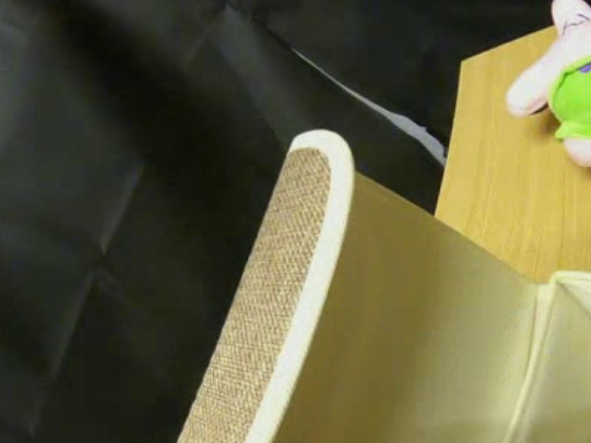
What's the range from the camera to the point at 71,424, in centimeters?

About 65.9 centimeters from the camera.

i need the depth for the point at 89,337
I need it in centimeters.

Somewhere near 71.5 centimeters.

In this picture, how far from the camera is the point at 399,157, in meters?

Roughly 1.153 meters from the viewpoint.

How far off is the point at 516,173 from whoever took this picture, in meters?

0.574 meters, roughly.

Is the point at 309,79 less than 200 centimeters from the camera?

yep

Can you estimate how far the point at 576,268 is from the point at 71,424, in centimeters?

Straight line: 76.4 centimeters.

